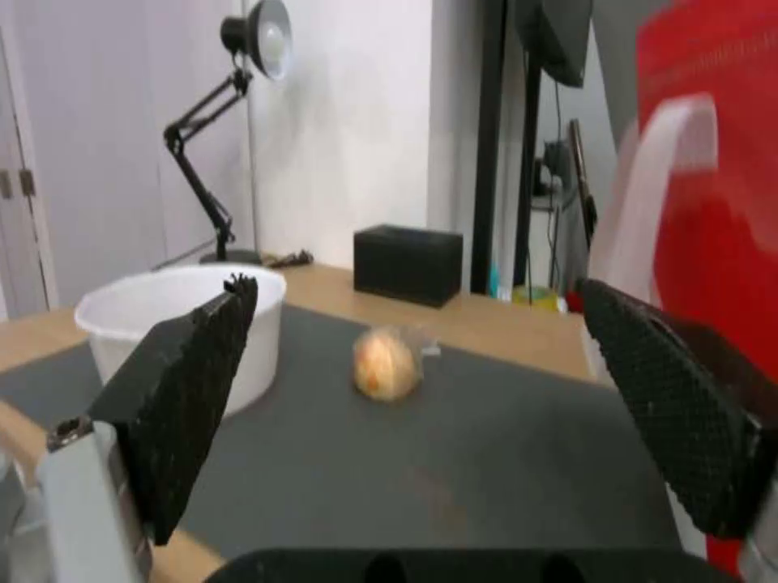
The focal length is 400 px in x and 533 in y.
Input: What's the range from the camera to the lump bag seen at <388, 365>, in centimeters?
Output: 46.6 cm.
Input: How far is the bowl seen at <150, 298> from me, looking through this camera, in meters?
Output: 0.533 m.
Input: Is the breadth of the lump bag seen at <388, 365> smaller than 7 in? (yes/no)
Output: Yes.
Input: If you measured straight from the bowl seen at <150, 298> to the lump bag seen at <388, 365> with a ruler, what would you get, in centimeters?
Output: 33.5 cm.
